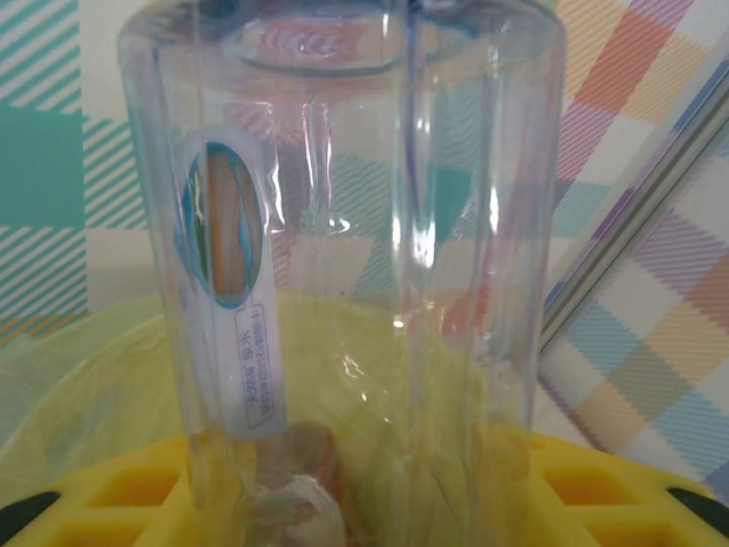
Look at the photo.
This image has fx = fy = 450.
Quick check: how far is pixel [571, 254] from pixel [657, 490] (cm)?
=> It comes to 68.3 centimetres.
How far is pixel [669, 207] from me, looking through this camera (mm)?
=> 632 millimetres, roughly.
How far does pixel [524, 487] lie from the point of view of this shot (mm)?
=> 65 millimetres, roughly.
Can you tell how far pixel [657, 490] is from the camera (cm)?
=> I'd say 6.2 centimetres.
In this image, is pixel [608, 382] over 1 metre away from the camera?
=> no
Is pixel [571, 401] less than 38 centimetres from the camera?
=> no
